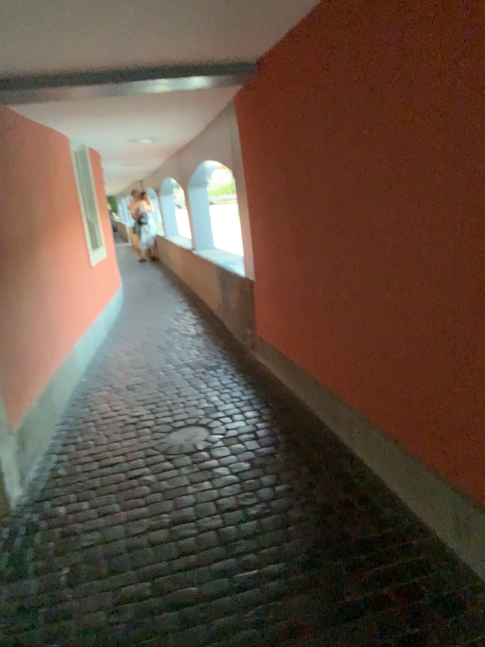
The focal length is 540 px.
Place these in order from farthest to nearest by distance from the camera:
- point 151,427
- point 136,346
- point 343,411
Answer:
point 136,346
point 151,427
point 343,411

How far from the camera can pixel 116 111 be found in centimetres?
398

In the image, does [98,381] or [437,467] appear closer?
[437,467]

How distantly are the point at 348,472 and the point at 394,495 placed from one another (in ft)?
0.91

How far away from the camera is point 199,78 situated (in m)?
3.13

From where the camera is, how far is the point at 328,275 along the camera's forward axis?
2.71m

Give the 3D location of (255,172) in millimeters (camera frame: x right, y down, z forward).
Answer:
(92, -967, 3619)

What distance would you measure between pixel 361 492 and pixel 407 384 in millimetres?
571

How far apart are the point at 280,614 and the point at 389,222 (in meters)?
1.43

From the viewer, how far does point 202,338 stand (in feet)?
16.3

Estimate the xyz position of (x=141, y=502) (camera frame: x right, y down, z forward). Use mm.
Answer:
(-453, 846, 2453)

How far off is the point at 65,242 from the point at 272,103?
231 cm

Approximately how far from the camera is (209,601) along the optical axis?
1845 mm

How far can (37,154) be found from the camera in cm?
388

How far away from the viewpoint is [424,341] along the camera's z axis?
1948mm

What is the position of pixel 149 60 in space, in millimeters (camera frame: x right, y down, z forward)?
(-486, -1346, 2848)

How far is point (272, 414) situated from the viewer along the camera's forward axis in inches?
128

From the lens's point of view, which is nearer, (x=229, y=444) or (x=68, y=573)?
(x=68, y=573)

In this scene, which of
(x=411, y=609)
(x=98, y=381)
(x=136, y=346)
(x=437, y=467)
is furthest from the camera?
(x=136, y=346)

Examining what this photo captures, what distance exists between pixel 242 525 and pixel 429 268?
1262 millimetres

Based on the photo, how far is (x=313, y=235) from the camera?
2.82 meters

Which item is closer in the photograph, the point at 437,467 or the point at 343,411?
the point at 437,467

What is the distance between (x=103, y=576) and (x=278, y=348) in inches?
80.2
